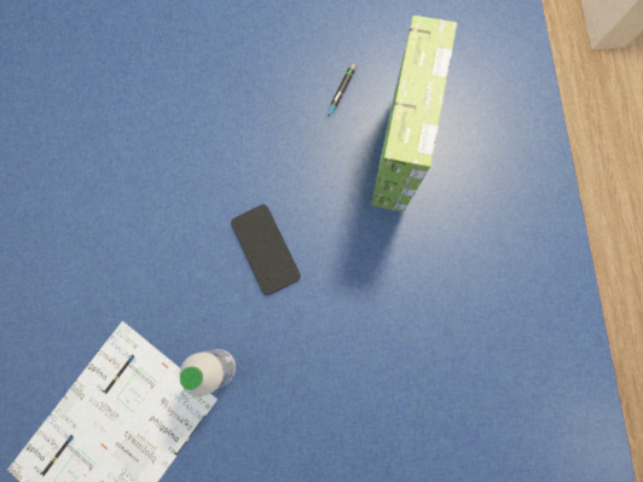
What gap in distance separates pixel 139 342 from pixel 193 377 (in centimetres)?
23.0

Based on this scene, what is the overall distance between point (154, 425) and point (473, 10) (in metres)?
0.919

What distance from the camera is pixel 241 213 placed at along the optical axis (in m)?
0.977

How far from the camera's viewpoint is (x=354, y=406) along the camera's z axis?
3.043 ft

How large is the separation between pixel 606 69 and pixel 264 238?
1.257 metres

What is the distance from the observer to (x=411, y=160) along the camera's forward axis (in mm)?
683

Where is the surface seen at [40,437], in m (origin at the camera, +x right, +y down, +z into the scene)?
(-0.465, 0.324, 0.934)

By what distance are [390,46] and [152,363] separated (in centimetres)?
69.9

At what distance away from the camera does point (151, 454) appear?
0.925 m

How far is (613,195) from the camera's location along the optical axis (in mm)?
1592

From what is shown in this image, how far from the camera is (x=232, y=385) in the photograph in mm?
937

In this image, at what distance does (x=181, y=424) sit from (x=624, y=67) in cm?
154.8

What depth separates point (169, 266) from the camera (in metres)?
0.968

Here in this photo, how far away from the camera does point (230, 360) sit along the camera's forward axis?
911 millimetres

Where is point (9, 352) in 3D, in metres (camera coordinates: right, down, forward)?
(-0.537, 0.190, 0.955)

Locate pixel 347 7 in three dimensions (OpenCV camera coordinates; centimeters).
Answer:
(4.9, -43.9, 102.7)

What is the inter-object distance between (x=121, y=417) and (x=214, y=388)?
9.00 inches

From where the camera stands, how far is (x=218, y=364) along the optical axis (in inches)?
32.36
